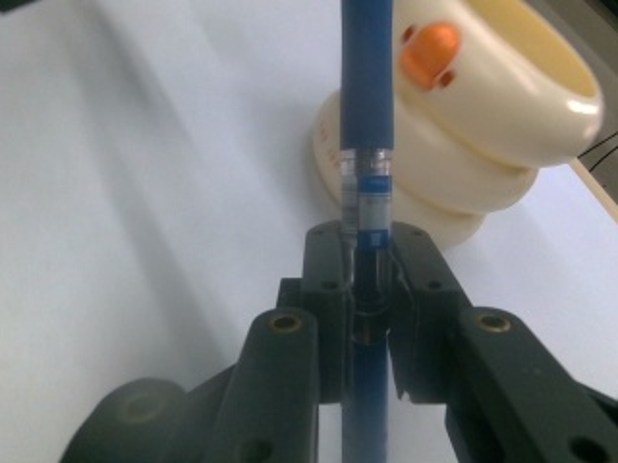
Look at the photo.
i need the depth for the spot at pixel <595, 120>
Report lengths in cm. 15.3 cm, roughly.
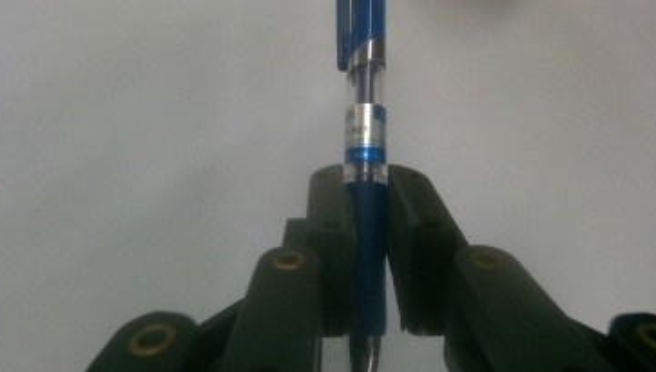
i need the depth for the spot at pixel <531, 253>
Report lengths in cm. 18.2 cm, roughly.
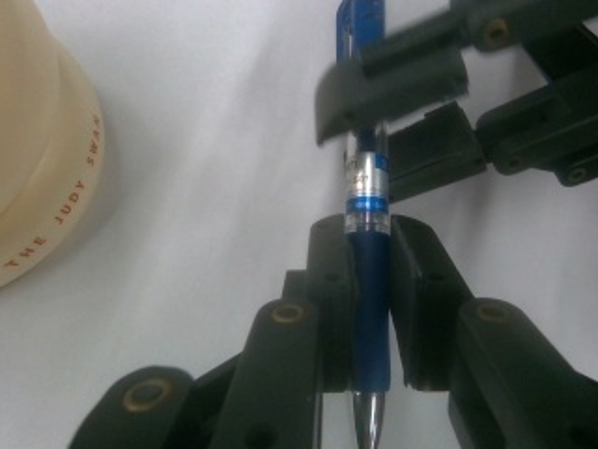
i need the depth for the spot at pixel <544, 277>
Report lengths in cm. 15.9 cm, roughly.
